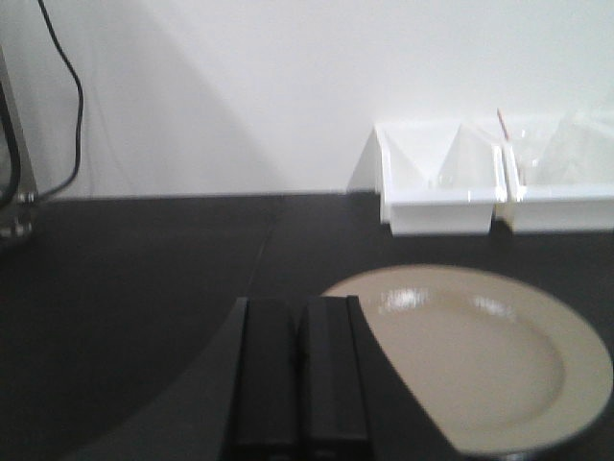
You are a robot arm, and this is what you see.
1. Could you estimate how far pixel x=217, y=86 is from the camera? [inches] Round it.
33 inches
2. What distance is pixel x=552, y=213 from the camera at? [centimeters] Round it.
63 centimeters
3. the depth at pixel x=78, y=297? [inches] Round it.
22 inches
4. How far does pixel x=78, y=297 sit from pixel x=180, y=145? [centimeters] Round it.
38 centimeters
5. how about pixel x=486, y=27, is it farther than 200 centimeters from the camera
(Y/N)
N
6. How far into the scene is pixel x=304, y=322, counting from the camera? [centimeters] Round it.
10 centimeters
